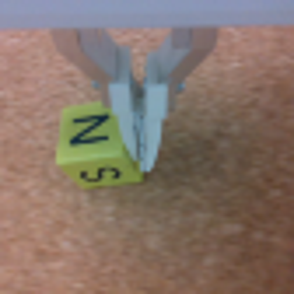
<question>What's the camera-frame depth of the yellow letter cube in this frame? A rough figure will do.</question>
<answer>243 millimetres</answer>
